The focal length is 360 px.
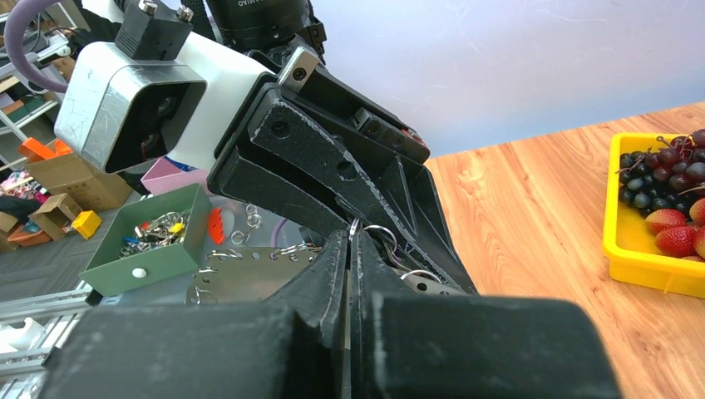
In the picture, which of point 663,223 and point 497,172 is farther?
point 497,172

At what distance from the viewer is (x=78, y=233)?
2.505m

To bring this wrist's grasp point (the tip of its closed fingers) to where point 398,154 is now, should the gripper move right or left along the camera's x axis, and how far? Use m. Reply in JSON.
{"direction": "right", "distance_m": 0.032}

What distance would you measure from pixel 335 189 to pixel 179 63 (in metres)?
0.080

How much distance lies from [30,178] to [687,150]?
13.250 ft

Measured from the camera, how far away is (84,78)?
120 mm

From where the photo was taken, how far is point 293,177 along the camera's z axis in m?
0.159

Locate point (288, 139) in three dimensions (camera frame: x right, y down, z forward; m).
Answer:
(-0.025, -0.024, 0.146)

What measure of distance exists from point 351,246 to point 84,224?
9.474ft

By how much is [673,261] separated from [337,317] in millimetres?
444

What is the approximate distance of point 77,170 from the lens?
240.6cm

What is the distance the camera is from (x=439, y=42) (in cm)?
62.1

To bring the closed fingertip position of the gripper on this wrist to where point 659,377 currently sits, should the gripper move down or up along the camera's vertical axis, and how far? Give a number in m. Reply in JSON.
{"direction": "down", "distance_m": 0.156}

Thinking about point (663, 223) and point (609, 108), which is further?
point (609, 108)

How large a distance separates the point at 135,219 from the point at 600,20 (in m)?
0.955

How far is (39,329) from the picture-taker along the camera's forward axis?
621 mm

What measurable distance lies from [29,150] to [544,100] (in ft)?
10.248

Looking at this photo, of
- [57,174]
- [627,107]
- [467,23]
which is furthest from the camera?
[57,174]

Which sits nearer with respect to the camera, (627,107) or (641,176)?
(641,176)

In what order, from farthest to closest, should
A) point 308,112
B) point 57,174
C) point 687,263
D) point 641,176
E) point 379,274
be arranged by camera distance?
point 57,174 > point 641,176 > point 687,263 > point 308,112 > point 379,274

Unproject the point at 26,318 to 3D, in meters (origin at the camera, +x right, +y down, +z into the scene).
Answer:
(-0.577, 0.217, 0.631)

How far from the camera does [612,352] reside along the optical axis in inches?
14.49

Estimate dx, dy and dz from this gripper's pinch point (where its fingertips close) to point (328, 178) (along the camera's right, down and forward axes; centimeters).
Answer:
(-0.3, -2.6, 0.6)

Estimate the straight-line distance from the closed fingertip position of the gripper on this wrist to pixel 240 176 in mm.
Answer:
49

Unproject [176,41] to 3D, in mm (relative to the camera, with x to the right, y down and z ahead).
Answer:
(-64, -58, 131)

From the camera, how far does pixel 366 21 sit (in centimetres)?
60.3

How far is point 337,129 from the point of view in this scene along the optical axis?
162mm
